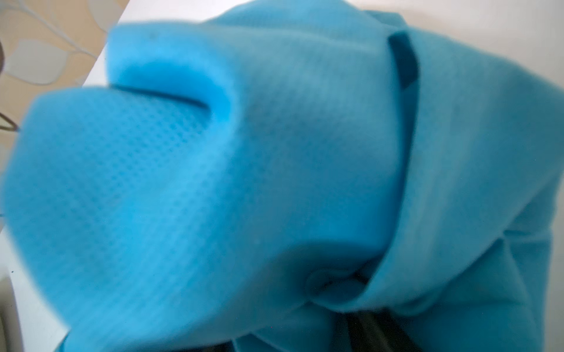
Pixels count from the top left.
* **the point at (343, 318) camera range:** 7.7cm
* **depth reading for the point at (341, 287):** 6.7cm
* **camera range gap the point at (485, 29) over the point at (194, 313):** 5.4cm
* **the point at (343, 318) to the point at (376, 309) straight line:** 1.7cm
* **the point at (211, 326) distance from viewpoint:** 4.7cm
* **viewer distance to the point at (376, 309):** 6.6cm
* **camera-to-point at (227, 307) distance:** 4.9cm
